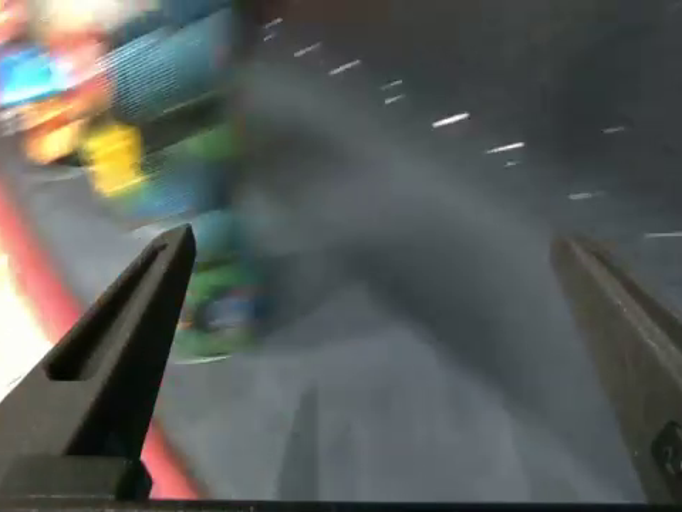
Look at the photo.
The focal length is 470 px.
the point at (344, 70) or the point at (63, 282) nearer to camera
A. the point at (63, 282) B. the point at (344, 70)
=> A
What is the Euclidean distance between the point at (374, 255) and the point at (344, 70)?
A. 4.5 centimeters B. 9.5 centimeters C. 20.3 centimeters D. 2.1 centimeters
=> C
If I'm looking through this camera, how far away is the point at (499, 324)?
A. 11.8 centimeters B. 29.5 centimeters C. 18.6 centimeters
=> B
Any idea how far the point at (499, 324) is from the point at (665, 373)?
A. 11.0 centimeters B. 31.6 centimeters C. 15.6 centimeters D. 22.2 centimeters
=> D
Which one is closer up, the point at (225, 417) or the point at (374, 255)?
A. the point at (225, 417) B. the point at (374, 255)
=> A
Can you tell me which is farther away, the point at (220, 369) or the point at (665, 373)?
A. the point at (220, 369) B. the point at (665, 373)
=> A
